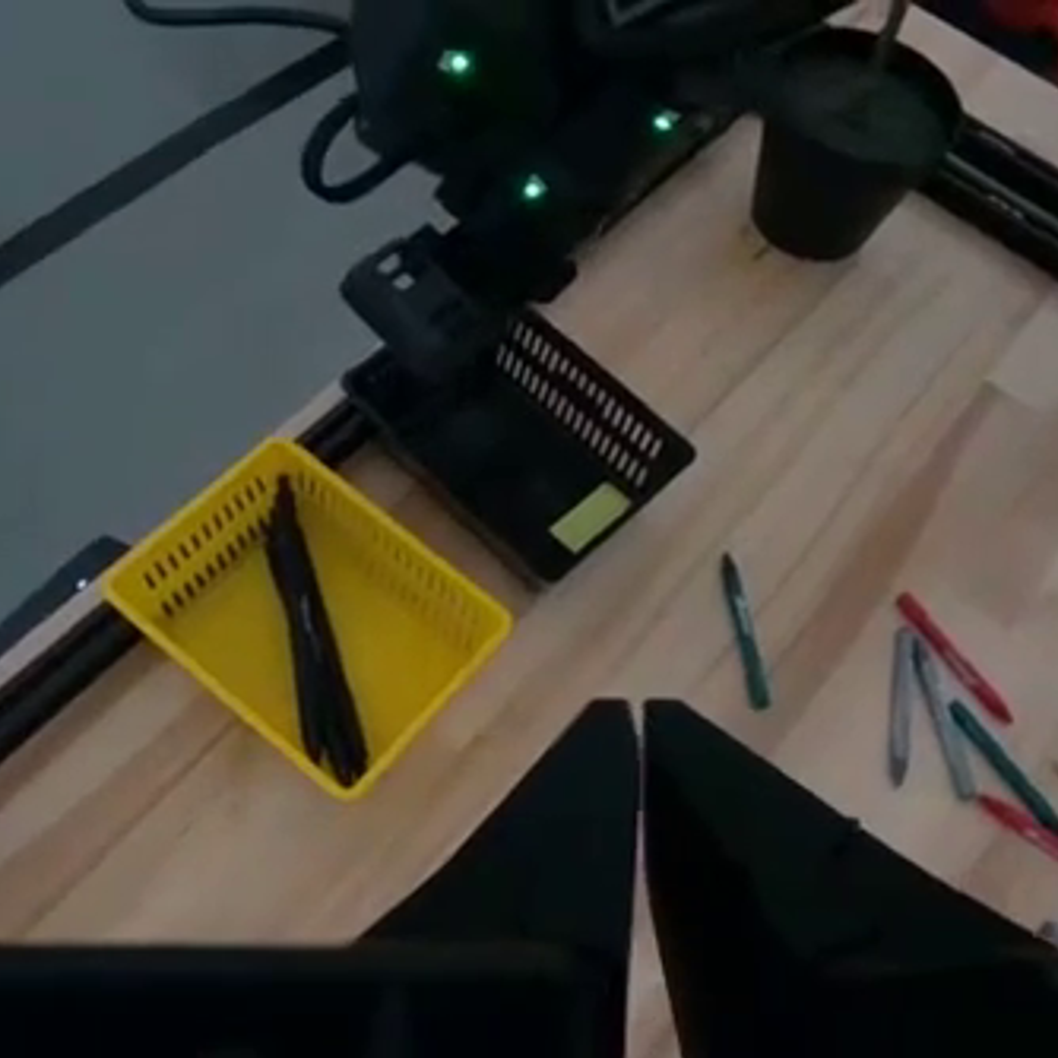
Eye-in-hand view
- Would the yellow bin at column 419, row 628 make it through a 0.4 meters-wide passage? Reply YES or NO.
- YES
